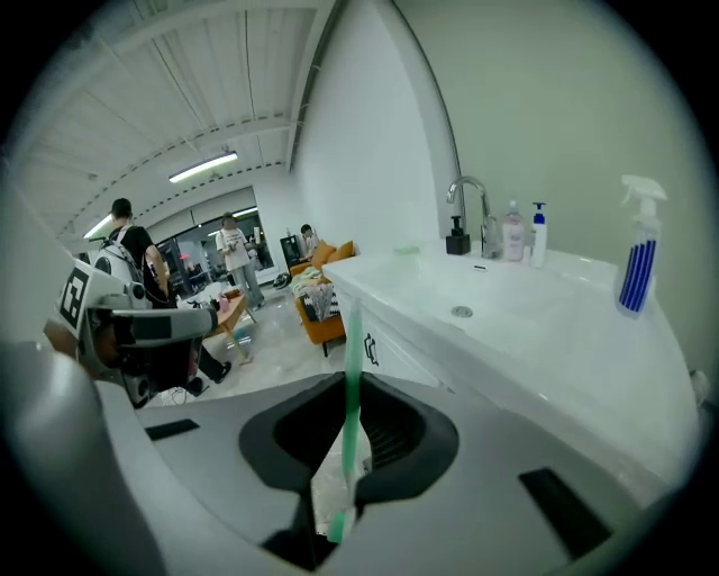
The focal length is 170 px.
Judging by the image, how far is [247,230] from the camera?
3.59 m

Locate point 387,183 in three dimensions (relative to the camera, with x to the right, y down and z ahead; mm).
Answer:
(186, -638, 903)

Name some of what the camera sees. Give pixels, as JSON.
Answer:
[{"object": "green stick", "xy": [351, 361]}]

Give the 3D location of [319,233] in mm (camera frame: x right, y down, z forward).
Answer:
(-631, -1004, 2833)

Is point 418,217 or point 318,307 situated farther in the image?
point 318,307

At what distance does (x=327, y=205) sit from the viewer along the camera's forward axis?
6.597 ft

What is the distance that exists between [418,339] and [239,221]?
4695 mm

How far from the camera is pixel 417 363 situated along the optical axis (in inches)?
13.12

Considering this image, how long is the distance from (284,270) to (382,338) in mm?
4054

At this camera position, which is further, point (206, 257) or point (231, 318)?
point (206, 257)

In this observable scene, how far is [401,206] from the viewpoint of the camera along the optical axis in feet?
2.84

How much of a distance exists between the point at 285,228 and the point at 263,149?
1816mm

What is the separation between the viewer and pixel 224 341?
6.043ft

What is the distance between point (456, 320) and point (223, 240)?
2937mm

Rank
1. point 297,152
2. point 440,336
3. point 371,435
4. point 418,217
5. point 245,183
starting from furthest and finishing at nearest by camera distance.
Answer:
point 245,183
point 297,152
point 418,217
point 440,336
point 371,435

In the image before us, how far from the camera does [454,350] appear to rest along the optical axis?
0.17 metres

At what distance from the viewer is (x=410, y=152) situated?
0.66 meters

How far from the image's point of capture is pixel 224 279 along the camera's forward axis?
3.64 metres
